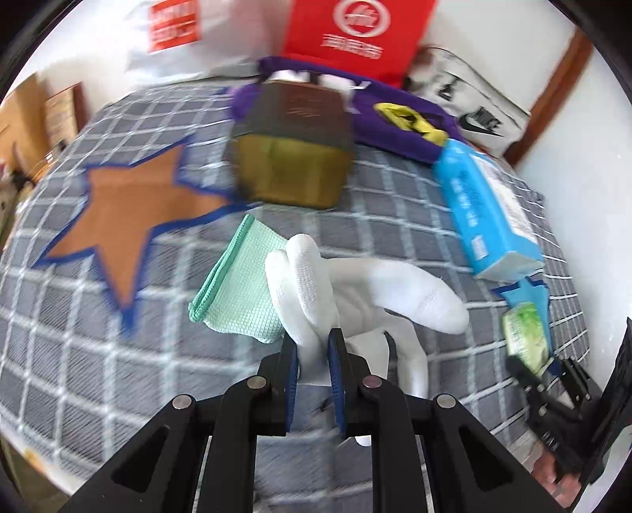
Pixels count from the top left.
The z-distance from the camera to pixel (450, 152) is 22 cm.
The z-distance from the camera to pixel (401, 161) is 26 cm.
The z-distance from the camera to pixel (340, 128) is 15 cm.
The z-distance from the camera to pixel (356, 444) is 12 cm.
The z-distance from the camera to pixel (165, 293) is 13 cm.
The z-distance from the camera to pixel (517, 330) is 16 cm.
